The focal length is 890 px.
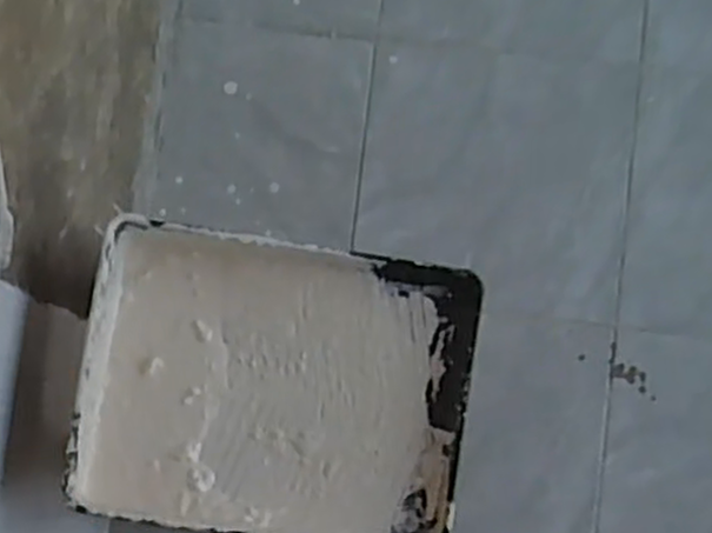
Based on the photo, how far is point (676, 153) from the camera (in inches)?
53.39

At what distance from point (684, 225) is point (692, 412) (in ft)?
0.868

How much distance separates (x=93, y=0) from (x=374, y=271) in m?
0.422

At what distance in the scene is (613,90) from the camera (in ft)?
4.538

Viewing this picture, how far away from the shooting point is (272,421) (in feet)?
2.730

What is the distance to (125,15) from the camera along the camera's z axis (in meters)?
1.084

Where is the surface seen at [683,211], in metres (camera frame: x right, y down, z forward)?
(0.457, -0.070, 1.332)

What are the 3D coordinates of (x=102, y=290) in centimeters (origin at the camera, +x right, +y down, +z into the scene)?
(-22.9, 2.3, 79.6)

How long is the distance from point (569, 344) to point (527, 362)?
6.2 centimetres

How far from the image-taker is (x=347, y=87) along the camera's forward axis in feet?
4.497

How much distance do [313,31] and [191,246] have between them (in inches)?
24.63

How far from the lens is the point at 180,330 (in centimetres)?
84.7

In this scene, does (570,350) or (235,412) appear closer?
(235,412)

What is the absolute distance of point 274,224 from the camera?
1336 mm

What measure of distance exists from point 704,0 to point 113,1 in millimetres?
858

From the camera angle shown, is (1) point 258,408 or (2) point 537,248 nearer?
(1) point 258,408

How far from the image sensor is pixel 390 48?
138.4cm

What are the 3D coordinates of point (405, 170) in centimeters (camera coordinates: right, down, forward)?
(6.8, -13.5, 135.6)

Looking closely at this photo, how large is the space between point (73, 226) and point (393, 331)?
382 mm

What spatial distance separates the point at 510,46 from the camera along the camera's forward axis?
1393 millimetres
